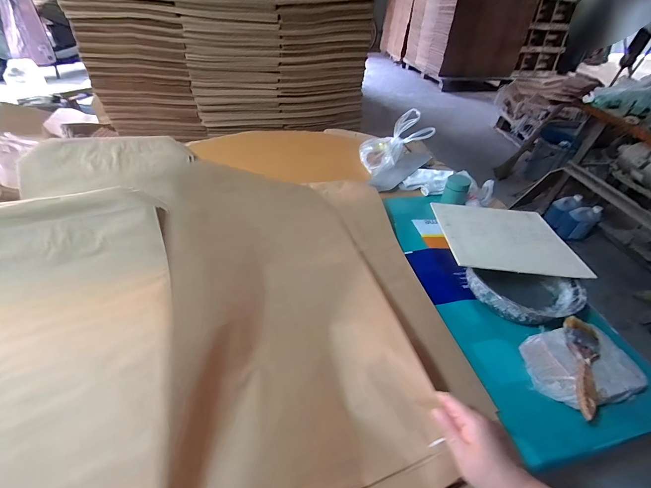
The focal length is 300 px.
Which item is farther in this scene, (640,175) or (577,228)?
(577,228)

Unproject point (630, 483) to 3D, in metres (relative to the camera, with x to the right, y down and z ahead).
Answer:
(1.084, 0.851, 1.073)

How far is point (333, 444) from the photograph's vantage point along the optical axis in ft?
1.236

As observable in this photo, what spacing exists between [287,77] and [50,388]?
4.295 feet

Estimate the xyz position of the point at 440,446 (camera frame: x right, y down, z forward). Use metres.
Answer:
(0.143, 0.252, 0.375)

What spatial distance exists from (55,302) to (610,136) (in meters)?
2.587

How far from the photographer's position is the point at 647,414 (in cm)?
50.7

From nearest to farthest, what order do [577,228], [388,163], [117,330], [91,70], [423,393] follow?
[423,393] < [117,330] < [388,163] < [91,70] < [577,228]

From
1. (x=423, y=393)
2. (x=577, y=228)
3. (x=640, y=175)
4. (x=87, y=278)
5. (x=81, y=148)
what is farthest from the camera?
(x=577, y=228)

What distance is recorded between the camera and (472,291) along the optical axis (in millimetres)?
643

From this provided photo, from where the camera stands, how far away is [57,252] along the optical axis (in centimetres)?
54.4

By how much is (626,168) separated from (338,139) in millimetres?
1587

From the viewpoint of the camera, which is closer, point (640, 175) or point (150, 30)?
point (150, 30)

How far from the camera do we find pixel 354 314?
50.7 cm

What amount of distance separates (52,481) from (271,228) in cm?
48.9

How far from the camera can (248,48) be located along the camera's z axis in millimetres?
1228

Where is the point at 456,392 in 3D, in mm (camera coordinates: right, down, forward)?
(214, 244, 496)

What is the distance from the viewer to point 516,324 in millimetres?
593

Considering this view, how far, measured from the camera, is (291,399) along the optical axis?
15.70 inches

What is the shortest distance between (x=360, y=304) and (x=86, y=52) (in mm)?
1361

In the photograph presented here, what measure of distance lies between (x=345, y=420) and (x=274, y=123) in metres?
1.362

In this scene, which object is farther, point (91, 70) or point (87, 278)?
point (91, 70)

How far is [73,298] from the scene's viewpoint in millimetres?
509
